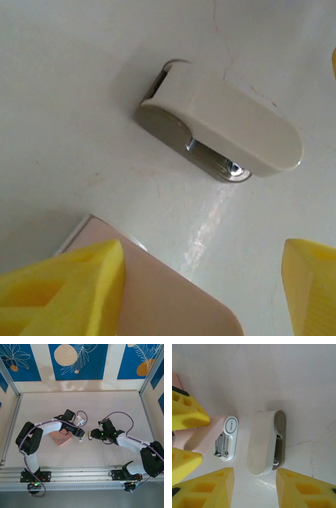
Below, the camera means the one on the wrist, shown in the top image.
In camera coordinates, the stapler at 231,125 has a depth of 12.6 cm.
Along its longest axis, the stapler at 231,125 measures 6.2 cm.
